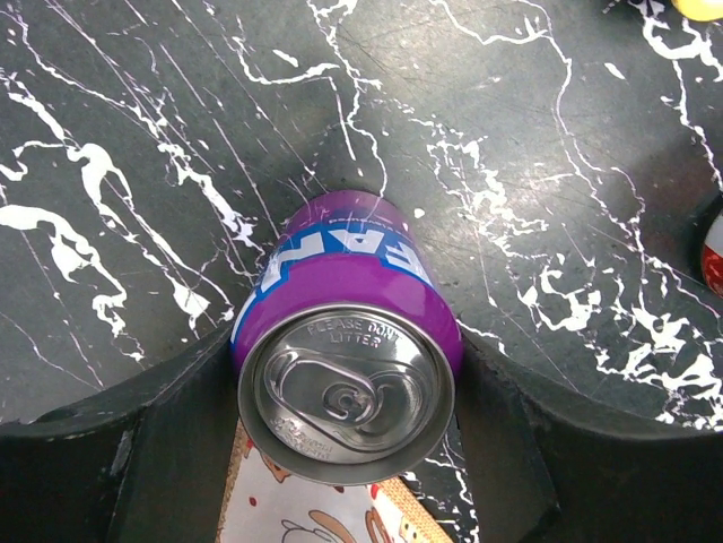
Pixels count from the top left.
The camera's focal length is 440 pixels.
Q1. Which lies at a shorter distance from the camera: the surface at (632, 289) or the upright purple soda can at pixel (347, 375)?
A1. The upright purple soda can at pixel (347, 375)

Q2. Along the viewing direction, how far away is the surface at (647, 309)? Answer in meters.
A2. Approximately 0.230 meters

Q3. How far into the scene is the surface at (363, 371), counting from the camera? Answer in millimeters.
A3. Approximately 109 millimeters

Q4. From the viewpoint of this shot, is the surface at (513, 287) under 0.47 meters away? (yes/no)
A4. Yes

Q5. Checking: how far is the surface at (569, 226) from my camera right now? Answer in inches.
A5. Approximately 8.4 inches

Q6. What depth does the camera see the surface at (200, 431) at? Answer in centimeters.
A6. Approximately 9.6 centimeters

